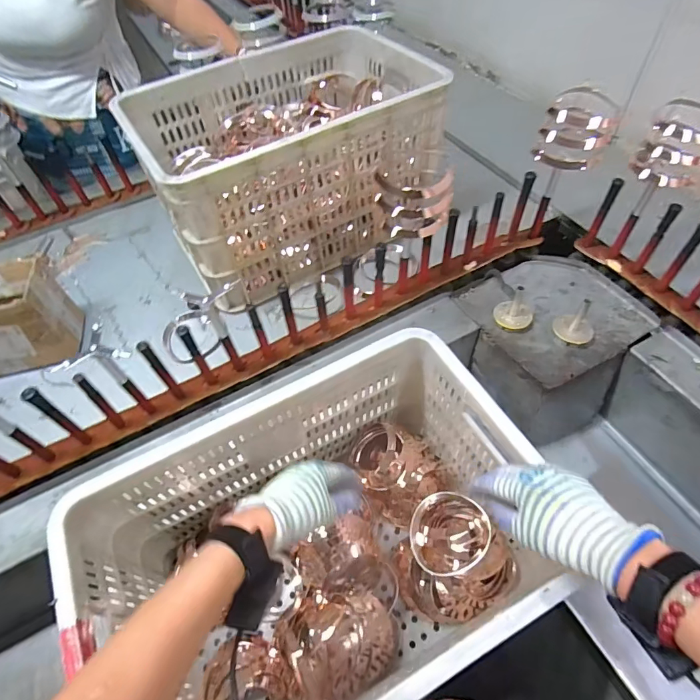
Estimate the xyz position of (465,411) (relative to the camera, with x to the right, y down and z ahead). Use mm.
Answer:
(157, 83, 594)

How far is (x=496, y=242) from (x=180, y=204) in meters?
0.578

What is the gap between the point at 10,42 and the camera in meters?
1.008

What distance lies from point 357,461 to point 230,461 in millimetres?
206

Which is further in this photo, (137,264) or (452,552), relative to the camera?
(137,264)

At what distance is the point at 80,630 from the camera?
435mm

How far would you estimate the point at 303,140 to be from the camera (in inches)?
25.82

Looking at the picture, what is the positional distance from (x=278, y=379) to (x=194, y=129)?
1.772ft

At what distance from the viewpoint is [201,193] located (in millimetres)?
624

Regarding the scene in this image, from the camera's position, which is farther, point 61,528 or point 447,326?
point 447,326

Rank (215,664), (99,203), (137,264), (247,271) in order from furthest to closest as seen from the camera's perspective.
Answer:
1. (99,203)
2. (137,264)
3. (247,271)
4. (215,664)

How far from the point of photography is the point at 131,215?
3.273ft

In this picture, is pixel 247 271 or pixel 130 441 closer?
pixel 130 441

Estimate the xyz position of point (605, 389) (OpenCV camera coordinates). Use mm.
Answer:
(448, 70, 769)

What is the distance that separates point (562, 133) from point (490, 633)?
72.5 cm

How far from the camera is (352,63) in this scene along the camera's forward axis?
920mm

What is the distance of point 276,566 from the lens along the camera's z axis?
421 millimetres

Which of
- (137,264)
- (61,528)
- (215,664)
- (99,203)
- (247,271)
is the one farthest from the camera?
(99,203)

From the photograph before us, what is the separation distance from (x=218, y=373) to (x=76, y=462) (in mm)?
235

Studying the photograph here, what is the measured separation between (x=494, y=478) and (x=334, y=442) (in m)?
0.325

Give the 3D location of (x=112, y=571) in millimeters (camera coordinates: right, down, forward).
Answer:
(-297, 277, 548)

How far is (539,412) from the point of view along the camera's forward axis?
2.353 feet

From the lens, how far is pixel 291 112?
88.0 cm
